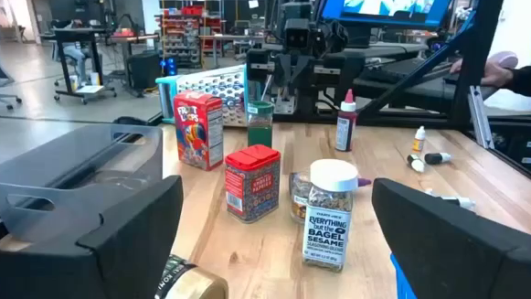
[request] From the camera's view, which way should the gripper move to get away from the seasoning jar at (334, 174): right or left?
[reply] left
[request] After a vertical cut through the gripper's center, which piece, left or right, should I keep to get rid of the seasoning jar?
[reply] left
